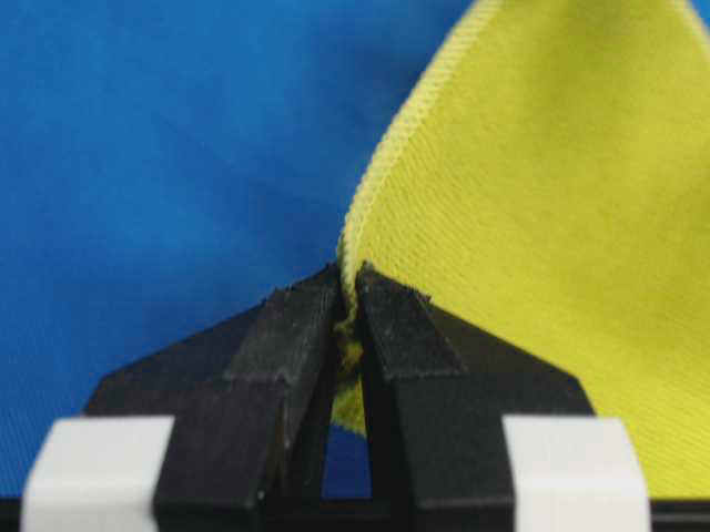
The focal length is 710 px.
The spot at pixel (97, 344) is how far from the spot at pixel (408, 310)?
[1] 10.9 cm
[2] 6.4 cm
1
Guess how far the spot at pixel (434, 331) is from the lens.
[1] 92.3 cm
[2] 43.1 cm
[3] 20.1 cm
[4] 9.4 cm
4
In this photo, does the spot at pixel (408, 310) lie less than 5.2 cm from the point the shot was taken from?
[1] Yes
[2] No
2
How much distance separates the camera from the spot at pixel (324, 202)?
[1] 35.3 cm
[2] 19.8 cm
2
